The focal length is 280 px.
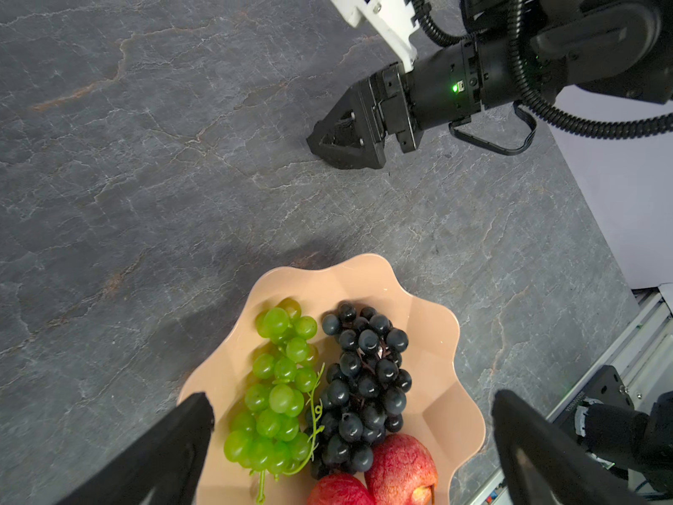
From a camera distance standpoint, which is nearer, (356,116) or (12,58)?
(356,116)

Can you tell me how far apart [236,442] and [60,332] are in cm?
16.8

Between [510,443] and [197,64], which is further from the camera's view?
[197,64]

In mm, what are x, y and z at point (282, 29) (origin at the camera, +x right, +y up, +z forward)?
(-70, 273, 368)

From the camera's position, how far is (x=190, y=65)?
319mm

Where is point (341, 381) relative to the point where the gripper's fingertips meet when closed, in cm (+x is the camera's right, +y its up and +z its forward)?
(0.3, -5.0, 14.2)

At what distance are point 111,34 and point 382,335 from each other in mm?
397

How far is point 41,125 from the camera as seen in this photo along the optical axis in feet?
0.86

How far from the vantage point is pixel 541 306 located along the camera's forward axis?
40.5cm

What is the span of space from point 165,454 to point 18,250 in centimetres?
27.4

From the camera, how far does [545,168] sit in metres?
0.48

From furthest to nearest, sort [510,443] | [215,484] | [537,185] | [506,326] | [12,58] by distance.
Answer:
[537,185]
[506,326]
[12,58]
[215,484]
[510,443]

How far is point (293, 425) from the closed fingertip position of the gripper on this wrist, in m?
0.16

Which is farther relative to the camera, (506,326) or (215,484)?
(506,326)

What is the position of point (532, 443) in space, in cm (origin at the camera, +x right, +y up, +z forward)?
(5.0, -4.5, 7.1)

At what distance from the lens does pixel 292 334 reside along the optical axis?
237 mm

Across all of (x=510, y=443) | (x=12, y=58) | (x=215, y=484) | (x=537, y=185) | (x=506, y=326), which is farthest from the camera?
(x=537, y=185)

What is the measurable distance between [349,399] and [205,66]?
0.36 metres

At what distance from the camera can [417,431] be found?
0.28 meters

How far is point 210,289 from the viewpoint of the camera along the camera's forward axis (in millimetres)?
276

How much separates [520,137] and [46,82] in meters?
0.62

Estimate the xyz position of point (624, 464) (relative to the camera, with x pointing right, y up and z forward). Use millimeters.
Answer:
(332, -228, 319)

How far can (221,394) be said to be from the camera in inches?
8.70

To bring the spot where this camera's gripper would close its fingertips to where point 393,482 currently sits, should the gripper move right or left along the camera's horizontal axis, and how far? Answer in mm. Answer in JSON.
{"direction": "right", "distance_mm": 42}

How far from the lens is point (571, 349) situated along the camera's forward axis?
0.41 meters

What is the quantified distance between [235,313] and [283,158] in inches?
6.66

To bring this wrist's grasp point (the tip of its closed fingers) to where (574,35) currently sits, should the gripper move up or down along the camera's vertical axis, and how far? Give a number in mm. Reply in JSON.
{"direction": "up", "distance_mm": 169}
